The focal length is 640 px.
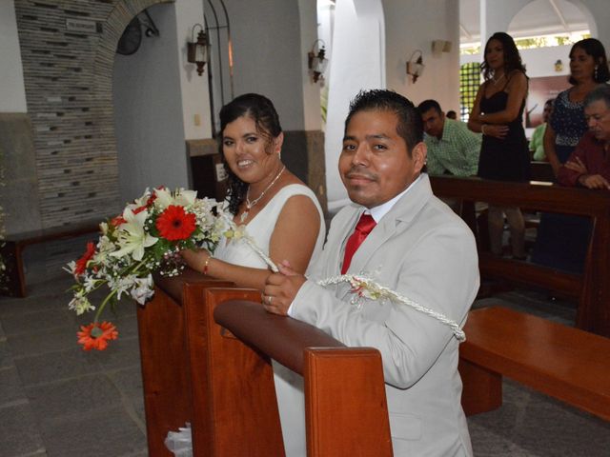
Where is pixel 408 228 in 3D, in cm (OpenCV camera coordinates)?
(23, 0, 144)

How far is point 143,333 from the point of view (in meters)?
2.17

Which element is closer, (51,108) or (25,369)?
(25,369)

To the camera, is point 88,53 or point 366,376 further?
point 88,53

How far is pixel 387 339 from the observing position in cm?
127

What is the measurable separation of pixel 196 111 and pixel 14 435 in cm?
502

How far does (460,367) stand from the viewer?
3109 millimetres

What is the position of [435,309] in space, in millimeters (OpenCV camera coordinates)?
(263, 165, 1290)

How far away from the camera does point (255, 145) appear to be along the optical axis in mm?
2457

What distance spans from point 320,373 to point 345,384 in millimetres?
45

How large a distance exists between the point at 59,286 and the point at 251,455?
16.0ft

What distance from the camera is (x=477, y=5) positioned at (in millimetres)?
17641

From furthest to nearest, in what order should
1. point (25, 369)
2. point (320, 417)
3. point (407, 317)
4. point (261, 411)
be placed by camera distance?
1. point (25, 369)
2. point (261, 411)
3. point (407, 317)
4. point (320, 417)

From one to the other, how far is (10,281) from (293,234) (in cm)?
416

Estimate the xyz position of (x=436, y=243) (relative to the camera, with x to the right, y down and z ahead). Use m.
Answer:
(0.28, 0.03, 1.34)

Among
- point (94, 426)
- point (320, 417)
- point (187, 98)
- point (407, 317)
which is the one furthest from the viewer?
point (187, 98)

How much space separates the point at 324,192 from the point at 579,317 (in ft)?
20.0

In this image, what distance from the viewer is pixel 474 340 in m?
2.54

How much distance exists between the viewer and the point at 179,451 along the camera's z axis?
2.06 metres

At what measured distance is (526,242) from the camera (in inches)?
243

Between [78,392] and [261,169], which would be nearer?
[261,169]

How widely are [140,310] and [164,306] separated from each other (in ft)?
0.33

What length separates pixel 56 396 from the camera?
345 centimetres
